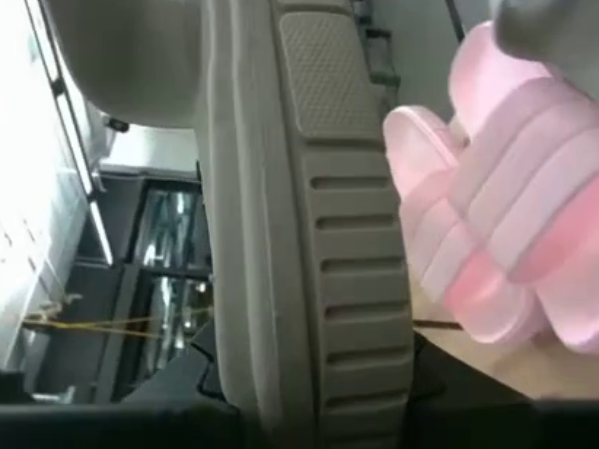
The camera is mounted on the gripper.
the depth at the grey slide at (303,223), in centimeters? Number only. 6.4
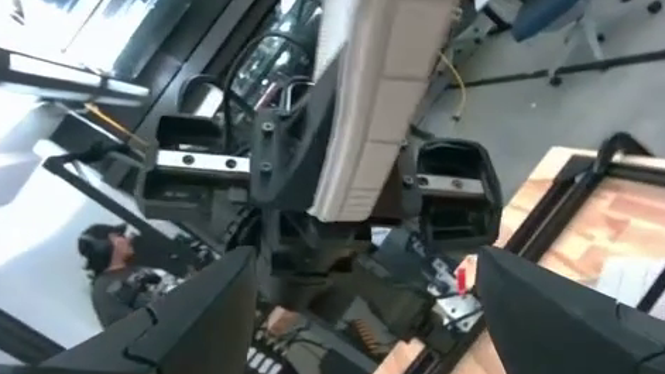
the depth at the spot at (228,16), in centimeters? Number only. 368.0
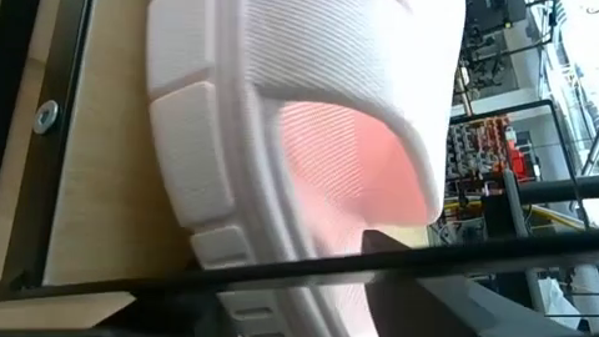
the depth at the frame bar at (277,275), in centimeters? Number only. 5.8
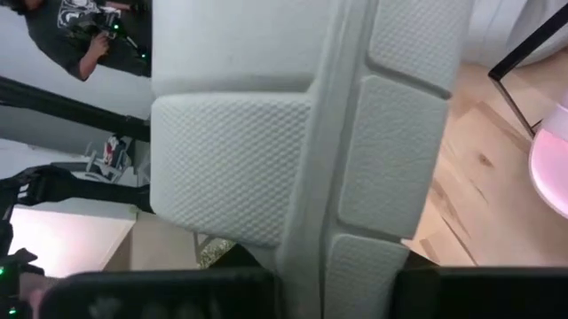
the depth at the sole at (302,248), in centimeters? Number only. 6.3
